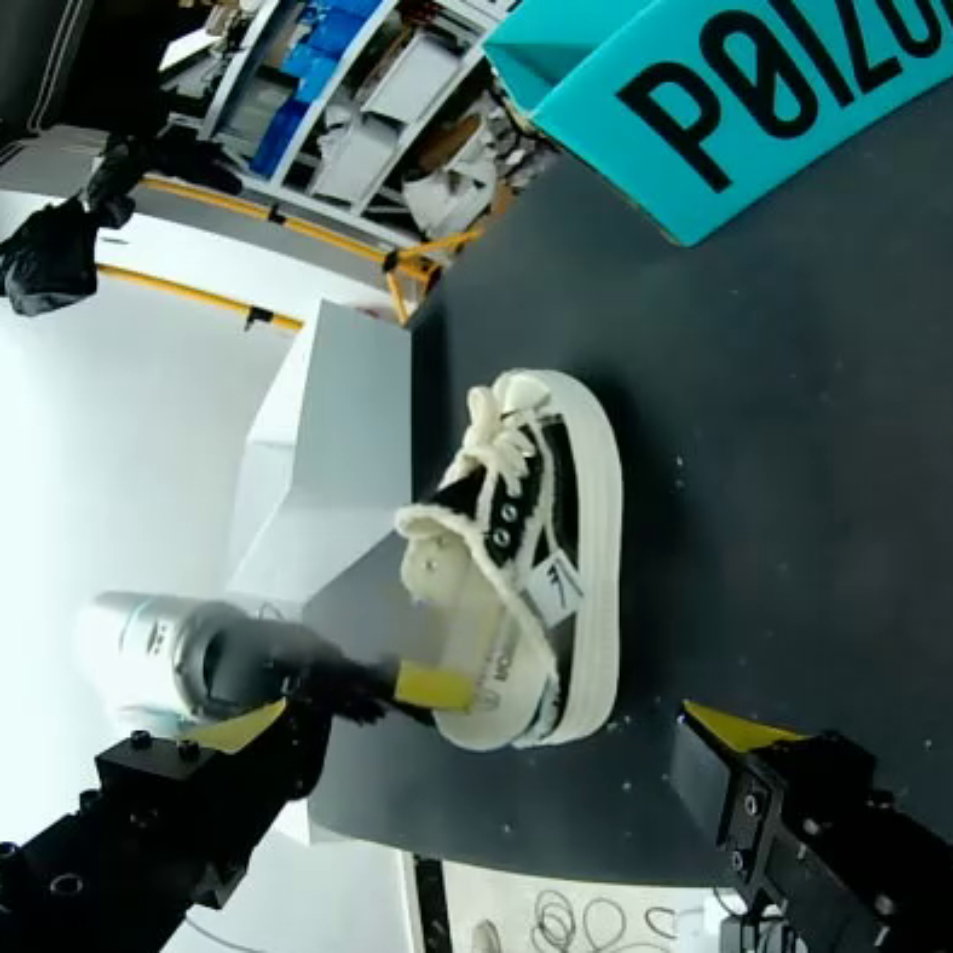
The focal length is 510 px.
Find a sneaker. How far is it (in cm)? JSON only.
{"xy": [516, 543], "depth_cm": 28.7}
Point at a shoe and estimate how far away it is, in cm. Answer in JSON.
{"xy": [482, 939], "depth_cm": 128.9}
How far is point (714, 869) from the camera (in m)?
0.213
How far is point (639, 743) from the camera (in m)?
0.277
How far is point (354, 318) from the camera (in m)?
0.617
